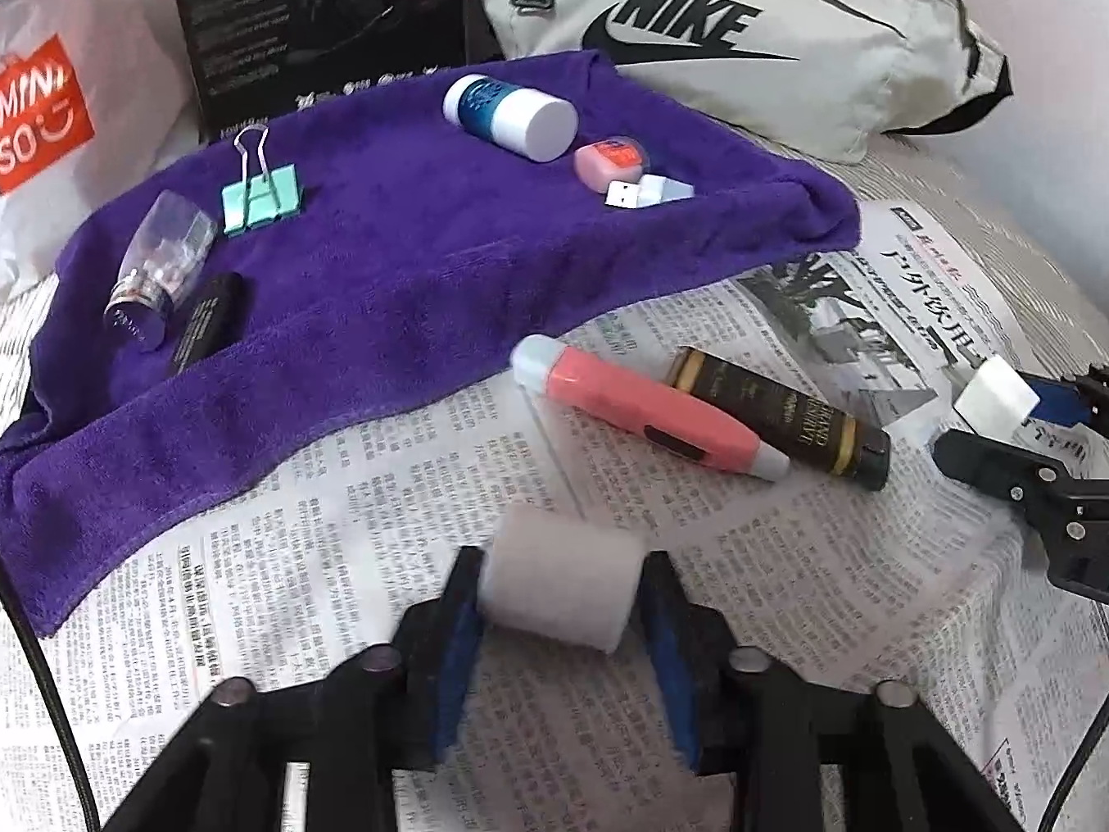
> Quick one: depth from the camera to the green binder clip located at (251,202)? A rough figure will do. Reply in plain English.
Depth: 0.20 m.
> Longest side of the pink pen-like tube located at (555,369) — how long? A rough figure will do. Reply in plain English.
0.09 m, roughly.
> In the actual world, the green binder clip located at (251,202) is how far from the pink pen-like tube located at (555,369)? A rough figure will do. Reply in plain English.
Estimated: 0.19 m.
